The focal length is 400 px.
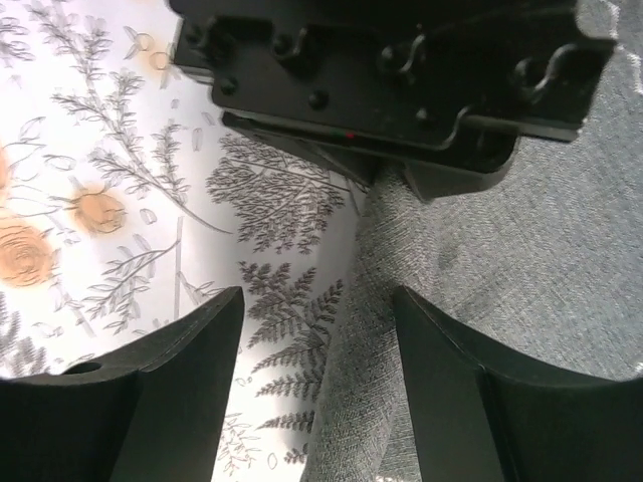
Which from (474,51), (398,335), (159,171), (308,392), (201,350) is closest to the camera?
(474,51)

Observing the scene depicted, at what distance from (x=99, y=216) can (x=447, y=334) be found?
0.485ft

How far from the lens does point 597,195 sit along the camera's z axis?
0.18 meters

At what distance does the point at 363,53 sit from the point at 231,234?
118mm

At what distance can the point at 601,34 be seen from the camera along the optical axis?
0.546 feet

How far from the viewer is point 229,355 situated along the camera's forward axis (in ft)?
0.42

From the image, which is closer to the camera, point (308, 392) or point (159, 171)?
point (159, 171)

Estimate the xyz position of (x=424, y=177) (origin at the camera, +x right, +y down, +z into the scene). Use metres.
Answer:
(0.026, -0.017, 0.098)

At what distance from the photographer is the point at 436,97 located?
6.4 centimetres

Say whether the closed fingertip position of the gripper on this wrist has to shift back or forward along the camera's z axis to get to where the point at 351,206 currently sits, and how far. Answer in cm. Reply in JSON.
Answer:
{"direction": "forward", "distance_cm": 2.5}

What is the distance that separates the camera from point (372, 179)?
0.490 feet

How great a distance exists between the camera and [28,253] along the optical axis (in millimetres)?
168

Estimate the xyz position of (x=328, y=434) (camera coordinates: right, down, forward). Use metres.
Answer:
(0.002, 0.076, 0.158)

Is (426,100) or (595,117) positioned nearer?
(426,100)

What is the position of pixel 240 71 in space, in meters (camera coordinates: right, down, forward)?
(-0.016, -0.035, 0.078)

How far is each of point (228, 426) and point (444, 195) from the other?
0.15 metres

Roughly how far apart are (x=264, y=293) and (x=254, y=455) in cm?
8.4

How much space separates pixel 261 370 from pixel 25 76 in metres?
0.16

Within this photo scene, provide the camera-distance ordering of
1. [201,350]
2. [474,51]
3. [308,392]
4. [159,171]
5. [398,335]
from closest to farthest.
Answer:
[474,51]
[201,350]
[398,335]
[159,171]
[308,392]

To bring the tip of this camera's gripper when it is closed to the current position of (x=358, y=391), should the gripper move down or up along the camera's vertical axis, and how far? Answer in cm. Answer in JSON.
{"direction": "down", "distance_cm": 3.8}

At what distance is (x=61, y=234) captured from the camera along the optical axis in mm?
167

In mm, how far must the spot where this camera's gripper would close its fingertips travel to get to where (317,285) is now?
31

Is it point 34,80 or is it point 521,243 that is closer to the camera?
point 34,80

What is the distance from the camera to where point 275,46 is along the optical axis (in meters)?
0.07

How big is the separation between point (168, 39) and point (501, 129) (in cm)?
14.2

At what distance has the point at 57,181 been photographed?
16.3 centimetres

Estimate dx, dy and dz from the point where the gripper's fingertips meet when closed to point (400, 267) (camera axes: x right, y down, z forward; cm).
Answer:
(3.2, -1.1, 0.3)
